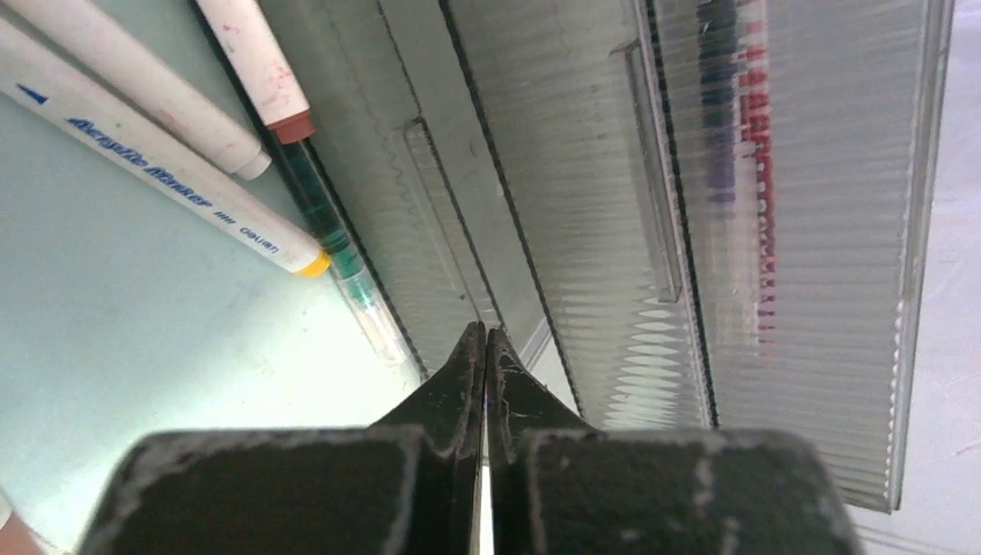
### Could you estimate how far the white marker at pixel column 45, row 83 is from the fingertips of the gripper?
117 mm

